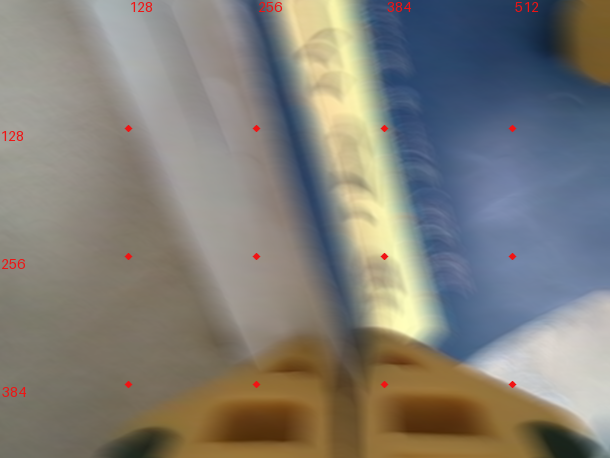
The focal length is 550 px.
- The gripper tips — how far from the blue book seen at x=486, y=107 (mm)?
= 61
